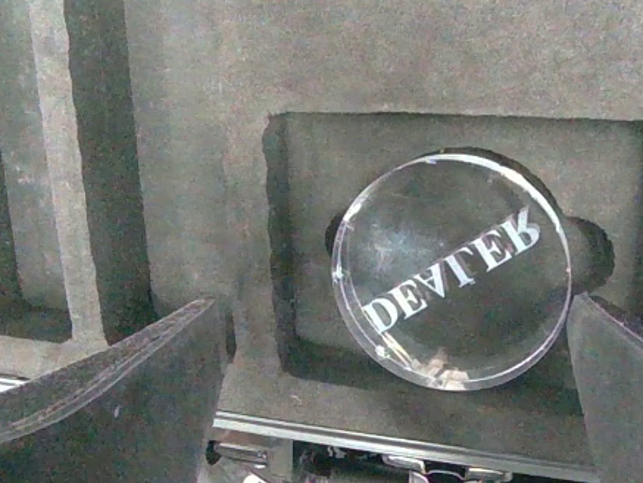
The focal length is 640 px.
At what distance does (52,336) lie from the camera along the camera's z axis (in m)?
0.199

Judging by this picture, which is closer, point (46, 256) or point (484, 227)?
point (484, 227)

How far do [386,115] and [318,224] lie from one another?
33 millimetres

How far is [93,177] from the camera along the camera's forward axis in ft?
0.586

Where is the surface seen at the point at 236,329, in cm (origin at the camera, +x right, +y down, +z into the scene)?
(-2.1, 2.2, 17.0)

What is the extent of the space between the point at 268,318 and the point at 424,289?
40 millimetres

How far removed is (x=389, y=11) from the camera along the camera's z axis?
0.442 ft

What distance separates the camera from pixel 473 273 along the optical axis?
148 mm

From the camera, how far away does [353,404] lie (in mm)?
163

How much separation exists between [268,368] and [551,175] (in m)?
0.086

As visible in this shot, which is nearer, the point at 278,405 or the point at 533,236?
the point at 533,236

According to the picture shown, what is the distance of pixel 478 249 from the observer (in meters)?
0.146

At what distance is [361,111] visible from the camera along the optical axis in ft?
0.467

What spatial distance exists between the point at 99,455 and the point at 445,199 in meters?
0.089

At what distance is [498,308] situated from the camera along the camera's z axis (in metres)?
0.149

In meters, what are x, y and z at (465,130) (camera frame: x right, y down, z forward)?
(0.033, -0.026, 0.144)

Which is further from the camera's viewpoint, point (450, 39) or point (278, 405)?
point (278, 405)
